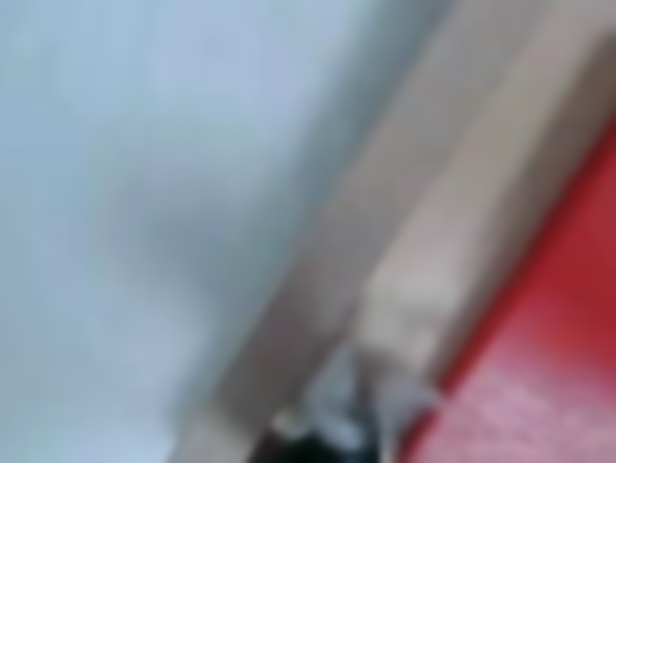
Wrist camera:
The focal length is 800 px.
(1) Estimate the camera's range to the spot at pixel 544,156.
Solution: 10.5 centimeters from the camera.
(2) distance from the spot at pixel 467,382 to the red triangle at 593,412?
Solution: Close to 1.9 centimeters.
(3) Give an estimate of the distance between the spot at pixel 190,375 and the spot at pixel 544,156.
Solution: Looks like 6.7 centimeters.
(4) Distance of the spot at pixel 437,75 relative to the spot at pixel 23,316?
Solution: Roughly 7.8 centimeters in a straight line.
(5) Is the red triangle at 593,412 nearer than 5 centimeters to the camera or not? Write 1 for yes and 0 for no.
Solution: 0
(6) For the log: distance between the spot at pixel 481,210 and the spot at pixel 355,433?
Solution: Estimated: 3.9 centimeters.
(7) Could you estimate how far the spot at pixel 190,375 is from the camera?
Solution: It's about 13.4 centimeters away.
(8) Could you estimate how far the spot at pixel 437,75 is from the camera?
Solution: I'd say 9.9 centimeters.
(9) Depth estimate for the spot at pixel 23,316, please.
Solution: 13.4 centimeters or so.
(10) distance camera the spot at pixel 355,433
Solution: Looks like 12.0 centimeters.
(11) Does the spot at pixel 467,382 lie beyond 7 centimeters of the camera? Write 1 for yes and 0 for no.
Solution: 1
